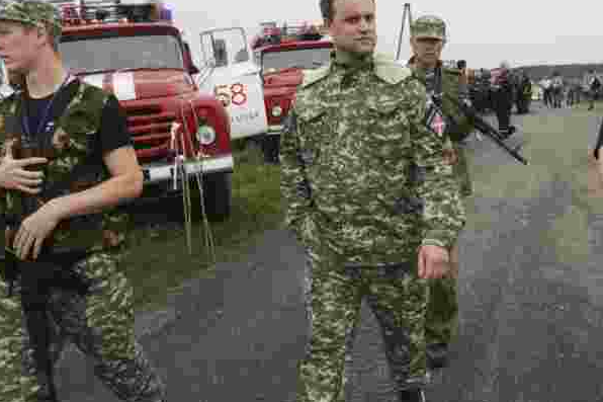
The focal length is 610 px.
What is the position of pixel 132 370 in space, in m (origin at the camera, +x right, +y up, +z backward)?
(-0.76, -0.76, -2.82)

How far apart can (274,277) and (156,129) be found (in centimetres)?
238

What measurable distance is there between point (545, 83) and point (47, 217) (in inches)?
1835

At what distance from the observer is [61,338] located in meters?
2.72

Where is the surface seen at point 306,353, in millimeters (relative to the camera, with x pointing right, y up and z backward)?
(23, -666, -2663)

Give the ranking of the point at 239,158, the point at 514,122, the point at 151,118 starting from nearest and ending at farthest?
the point at 151,118 → the point at 239,158 → the point at 514,122

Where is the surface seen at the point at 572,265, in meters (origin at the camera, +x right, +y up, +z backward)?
(2.60, -0.62, -5.68)

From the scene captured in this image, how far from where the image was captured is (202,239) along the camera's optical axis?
24.3 feet

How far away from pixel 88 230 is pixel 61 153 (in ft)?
1.06

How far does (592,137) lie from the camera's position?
17.9 m

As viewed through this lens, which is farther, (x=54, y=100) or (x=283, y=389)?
(x=283, y=389)

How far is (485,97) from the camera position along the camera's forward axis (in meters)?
20.4

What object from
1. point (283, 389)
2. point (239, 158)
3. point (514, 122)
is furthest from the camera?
point (514, 122)

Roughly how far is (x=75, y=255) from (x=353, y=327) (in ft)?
3.93

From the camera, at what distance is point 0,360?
2.48m

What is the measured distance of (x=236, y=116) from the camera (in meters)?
8.50

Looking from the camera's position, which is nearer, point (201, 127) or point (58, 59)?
point (58, 59)

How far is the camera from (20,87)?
260cm

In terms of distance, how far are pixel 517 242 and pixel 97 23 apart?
5.79m

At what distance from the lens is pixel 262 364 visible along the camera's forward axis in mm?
3994

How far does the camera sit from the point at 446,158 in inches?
104

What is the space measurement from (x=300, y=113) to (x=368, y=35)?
438 millimetres

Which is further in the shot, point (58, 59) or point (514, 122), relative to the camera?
point (514, 122)
